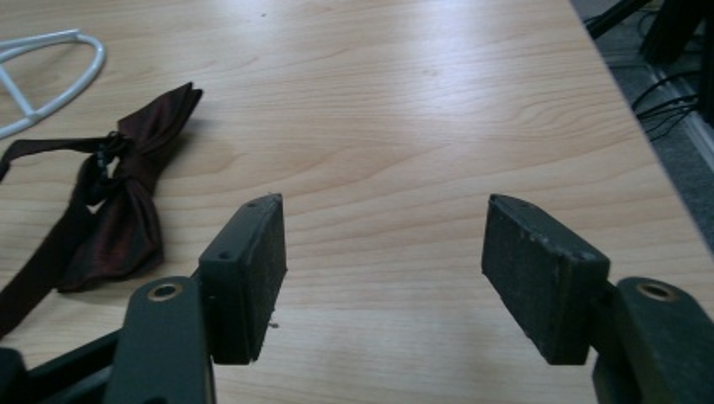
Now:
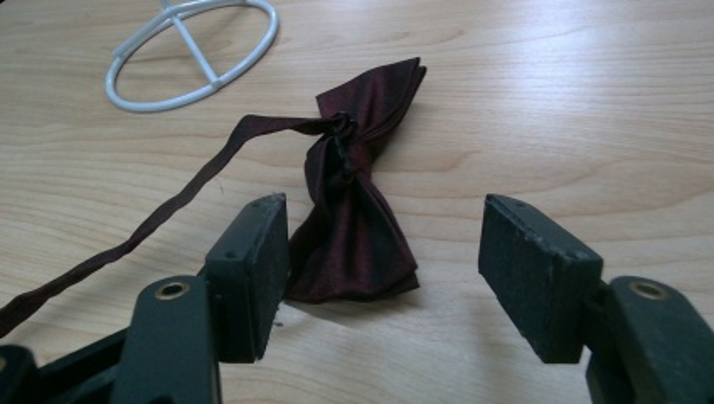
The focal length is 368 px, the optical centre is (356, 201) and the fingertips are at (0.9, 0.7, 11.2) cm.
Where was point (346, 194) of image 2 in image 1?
[116, 198]
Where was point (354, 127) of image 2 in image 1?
[128, 143]
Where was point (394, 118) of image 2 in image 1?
[169, 133]
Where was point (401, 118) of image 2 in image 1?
[178, 133]
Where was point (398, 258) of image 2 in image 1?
[146, 244]
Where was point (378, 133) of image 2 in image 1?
[153, 147]
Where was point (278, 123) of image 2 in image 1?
[46, 144]
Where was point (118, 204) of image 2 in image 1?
out of view
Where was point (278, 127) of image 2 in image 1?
[46, 147]
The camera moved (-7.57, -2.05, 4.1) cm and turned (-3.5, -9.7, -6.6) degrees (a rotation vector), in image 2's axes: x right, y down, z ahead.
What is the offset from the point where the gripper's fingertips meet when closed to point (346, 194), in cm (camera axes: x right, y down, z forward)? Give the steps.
Match in image 1: (116, 198)
Lens distortion: small
Corrected for the turn = (116, 198) rotated by (3.5, 9.7, 6.6) degrees = (199, 155)
Shift in x = 199 − 346 = -147 px
Pixels from centre = 199 − 356 = -157 px
Depth = (focal length × move right − pixels from centre × move ahead) / shift = (368 × (-7.57) − (-157) × 4.1) / (-147) = (-2785.76 − (-643.7)) / (-147) = -2142.06 / (-147) = 14.6 cm
Right of the camera = (x − centre x) × depth / focal length = (346 − 356) × 14.6 / 368 = -0.4 cm
Down from the camera = (y − centre y) × depth / focal length = (194 − 201) × 14.6 / 368 = -0.3 cm
Offset = (right, down, depth) − fingertips = (-0.4, -0.3, 14.6) − (0.9, 0.7, 11.2) = (-1.3, -1.0, 3.4) cm
Between the fingers? no
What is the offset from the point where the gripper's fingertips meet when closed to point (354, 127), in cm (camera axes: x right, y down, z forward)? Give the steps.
Match in image 1: (128, 143)
Lens distortion: small
Corrected for the turn = (128, 143) rotated by (3.5, 9.7, 6.6) degrees = (213, 105)
Shift in x = 213 − 354 = -141 px
Pixels from centre = 213 − 356 = -143 px
Depth = (focal length × move right − pixels from centre × move ahead) / shift = (368 × (-7.57) − (-143) × 4.1) / (-141) = (-2785.76 − (-586.3)) / (-141) = -2199.46 / (-141) = 15.6 cm
Right of the camera = (x − centre x) × depth / focal length = (354 − 356) × 15.6 / 368 = -0.1 cm
Down from the camera = (y − centre y) × depth / focal length = (127 − 201) × 15.6 / 368 = -3.1 cm
Offset = (right, down, depth) − fingertips = (-0.1, -3.1, 15.6) − (0.9, 0.7, 11.2) = (-1.0, -3.8, 4.4) cm
Between the fingers? no
